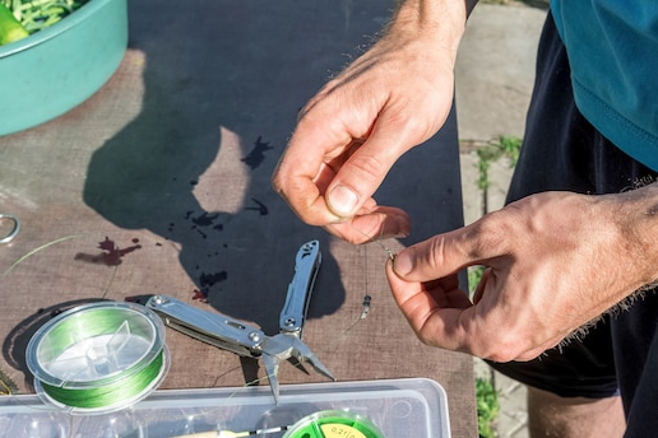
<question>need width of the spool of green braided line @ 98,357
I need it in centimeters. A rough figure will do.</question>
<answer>8 centimeters.</answer>
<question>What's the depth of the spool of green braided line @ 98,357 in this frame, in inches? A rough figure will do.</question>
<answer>27 inches.</answer>
